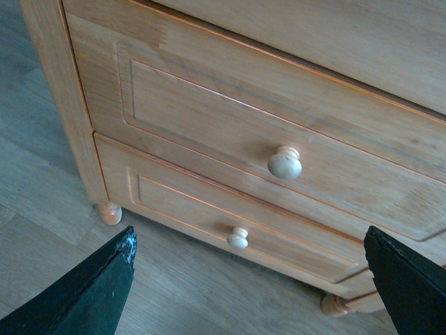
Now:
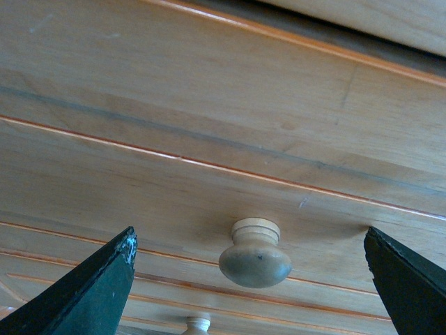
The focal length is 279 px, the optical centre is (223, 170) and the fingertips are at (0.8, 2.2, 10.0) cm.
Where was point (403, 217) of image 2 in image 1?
[357, 153]
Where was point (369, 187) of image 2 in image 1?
[341, 134]
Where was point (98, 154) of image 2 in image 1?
[226, 104]
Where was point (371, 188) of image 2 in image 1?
[341, 135]
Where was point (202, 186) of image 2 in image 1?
[266, 125]
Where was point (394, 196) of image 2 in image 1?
[352, 141]
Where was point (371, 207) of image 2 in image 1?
[342, 146]
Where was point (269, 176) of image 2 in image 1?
[297, 123]
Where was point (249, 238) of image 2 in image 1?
[284, 152]
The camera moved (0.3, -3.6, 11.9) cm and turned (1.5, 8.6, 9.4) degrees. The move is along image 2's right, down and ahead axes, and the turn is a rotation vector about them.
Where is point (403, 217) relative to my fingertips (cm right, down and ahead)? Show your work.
Match in image 1: (357, 153)
Lens distortion: small
With the camera's turn undone = (357, 153) rotated by (-1.5, -8.6, -9.4) degrees = (305, 144)
Disparity in x = 305 - 403 = -98 px
Pixels from centre = 305 - 223 = 82 px
Depth = (focal length * move right - pixels from centre * move ahead) / disparity = (279 * 0.3 - 82 * 11.9) / (-98) = (83.7 - 975.8) / (-98) = -892.1 / (-98) = 9.1 cm
Right of the camera = (x - centre x) * depth / focal length = (403 - 223) * 9.1 / 279 = 5.9 cm
Down from the camera = (y - centre y) * depth / focal length = (217 - 170) * 9.1 / 279 = 1.5 cm
Offset = (right, down, depth) - fingertips = (5.9, 1.5, 9.1) - (0.8, 2.2, 10.0) = (5.1, -0.7, -0.9) cm
Is that point where the fingertips would close? no
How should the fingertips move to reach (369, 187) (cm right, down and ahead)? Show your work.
Match in image 1: (341, 134)
Lens distortion: small
With the camera's turn undone = (341, 134) rotated by (-1.5, -8.6, -9.4) degrees = (288, 128)
Disparity in x = 288 - 369 = -81 px
Pixels from centre = 288 - 223 = 65 px
Depth = (focal length * move right - pixels from centre * move ahead) / disparity = (279 * 0.3 - 65 * 11.9) / (-81) = (83.7 - 773.5) / (-81) = -689.8 / (-81) = 8.5 cm
Right of the camera = (x - centre x) * depth / focal length = (369 - 223) * 8.5 / 279 = 4.4 cm
Down from the camera = (y - centre y) * depth / focal length = (187 - 170) * 8.5 / 279 = 0.5 cm
Offset = (right, down, depth) - fingertips = (4.4, 0.5, 8.5) - (0.8, 2.2, 10.0) = (3.6, -1.7, -1.5) cm
Is that point where the fingertips would close? no
